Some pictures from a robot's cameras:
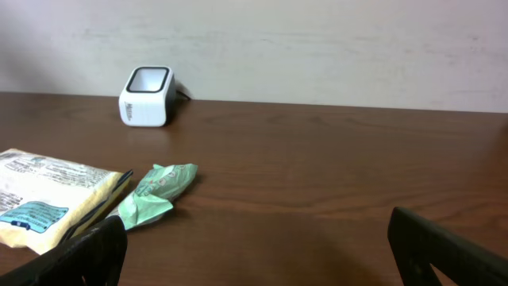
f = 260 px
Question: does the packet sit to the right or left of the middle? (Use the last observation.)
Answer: left

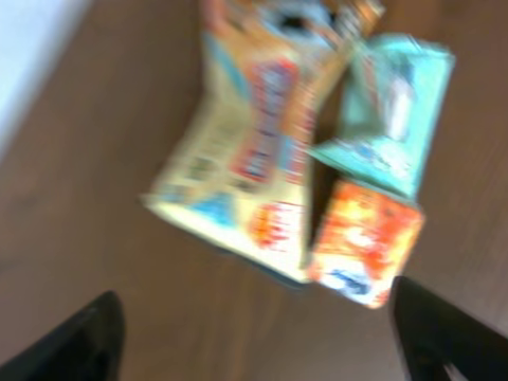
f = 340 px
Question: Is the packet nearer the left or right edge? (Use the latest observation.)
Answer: right

